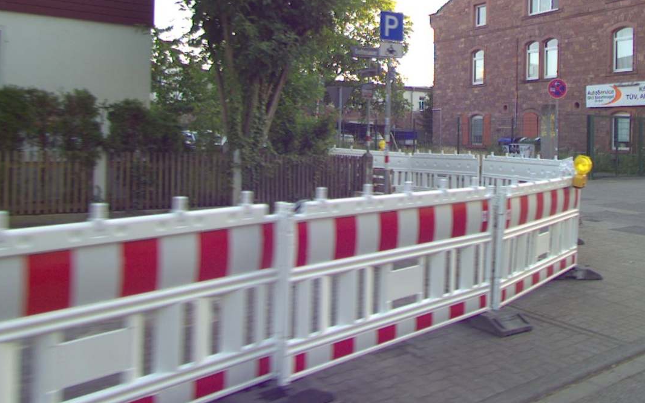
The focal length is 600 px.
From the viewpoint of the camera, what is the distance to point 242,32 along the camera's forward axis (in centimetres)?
1016

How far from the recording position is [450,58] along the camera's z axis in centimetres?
3667

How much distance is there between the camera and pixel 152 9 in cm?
1079

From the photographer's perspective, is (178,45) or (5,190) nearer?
(5,190)

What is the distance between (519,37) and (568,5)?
343cm

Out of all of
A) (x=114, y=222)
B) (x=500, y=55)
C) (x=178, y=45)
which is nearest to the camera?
(x=114, y=222)

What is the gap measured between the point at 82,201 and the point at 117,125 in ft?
3.88

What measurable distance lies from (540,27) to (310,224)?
24958 millimetres

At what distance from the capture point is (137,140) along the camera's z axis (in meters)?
9.45

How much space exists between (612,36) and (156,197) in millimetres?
24605

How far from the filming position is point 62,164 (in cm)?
887

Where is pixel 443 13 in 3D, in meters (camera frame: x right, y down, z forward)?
(7.73, -11.56, 36.96)

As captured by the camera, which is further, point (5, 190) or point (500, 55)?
point (500, 55)

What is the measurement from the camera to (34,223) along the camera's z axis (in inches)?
343

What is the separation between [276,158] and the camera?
1066 cm

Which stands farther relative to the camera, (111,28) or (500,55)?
(500,55)

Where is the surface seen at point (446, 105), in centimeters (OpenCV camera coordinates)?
(787, -583, 3731)

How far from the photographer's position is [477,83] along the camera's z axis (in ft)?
114

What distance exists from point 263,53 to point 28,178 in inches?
153

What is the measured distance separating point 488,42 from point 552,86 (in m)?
16.7

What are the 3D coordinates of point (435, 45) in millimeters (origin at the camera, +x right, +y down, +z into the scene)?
(7365, -9735, 37845)

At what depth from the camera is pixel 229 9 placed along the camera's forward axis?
9211 millimetres

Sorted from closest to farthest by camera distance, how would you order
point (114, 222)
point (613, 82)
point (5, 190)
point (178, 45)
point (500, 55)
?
point (5, 190), point (114, 222), point (178, 45), point (613, 82), point (500, 55)
